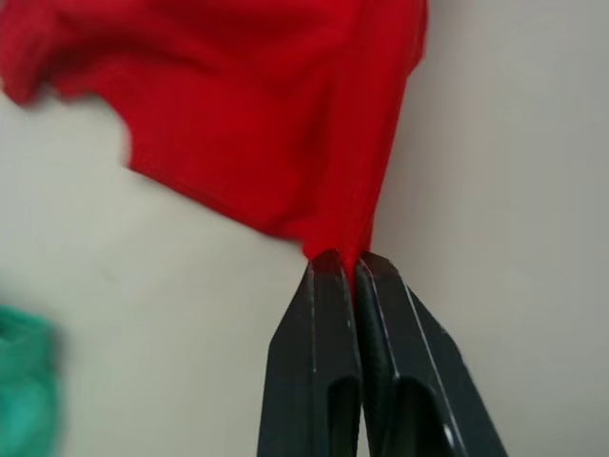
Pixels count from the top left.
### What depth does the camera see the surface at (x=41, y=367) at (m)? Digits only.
0.193

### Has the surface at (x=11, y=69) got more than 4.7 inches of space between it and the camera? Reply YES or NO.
YES

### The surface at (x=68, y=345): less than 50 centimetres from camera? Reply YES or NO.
YES

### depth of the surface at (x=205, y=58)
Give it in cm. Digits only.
19.0

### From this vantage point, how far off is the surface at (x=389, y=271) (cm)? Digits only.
7.7

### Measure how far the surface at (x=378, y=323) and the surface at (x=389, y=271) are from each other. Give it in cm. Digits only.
1.4

